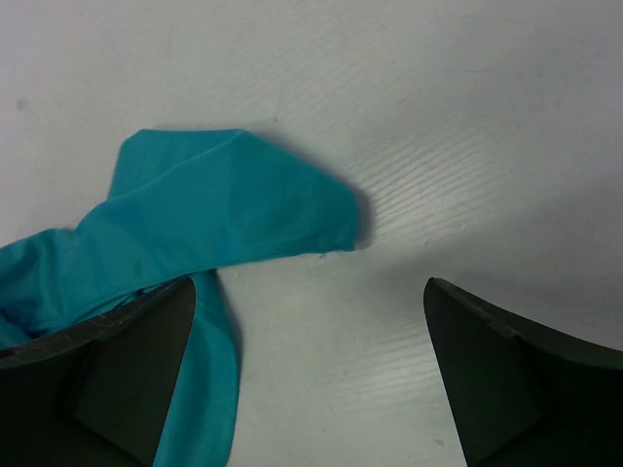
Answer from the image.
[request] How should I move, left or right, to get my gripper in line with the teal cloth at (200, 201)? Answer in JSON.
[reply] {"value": "left"}
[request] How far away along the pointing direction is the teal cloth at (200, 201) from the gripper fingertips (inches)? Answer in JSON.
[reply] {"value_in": 2.6}
